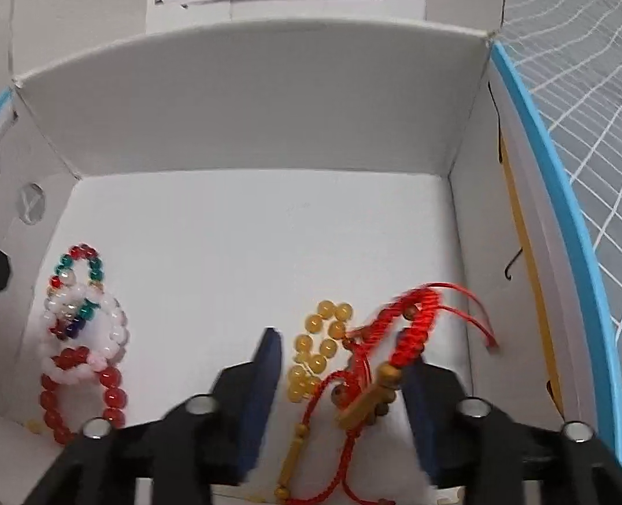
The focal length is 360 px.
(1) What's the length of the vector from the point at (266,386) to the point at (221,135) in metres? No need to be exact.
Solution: About 0.19 meters.
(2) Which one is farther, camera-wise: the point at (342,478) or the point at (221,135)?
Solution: The point at (221,135).
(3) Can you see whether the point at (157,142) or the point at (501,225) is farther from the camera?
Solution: The point at (157,142).
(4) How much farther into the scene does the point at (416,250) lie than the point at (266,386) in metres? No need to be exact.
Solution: About 0.12 meters.
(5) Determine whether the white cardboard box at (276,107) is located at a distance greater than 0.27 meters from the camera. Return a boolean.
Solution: False
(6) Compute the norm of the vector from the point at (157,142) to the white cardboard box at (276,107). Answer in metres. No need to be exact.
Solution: About 0.10 meters.
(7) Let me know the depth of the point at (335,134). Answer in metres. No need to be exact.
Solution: About 0.23 meters.
